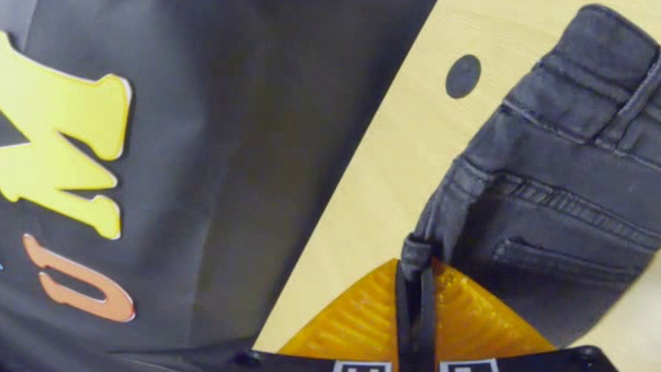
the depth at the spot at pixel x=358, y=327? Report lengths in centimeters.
Roughly 10.1 cm from the viewpoint.
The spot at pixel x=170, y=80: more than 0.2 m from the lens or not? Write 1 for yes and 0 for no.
1
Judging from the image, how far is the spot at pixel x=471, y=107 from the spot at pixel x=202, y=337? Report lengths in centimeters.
The distance is about 92.9 cm.
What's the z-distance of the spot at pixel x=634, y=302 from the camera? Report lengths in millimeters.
162 mm or so.
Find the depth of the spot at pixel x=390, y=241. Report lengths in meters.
The depth is 0.436 m.
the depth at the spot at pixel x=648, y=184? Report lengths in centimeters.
Depth: 13.6 cm.
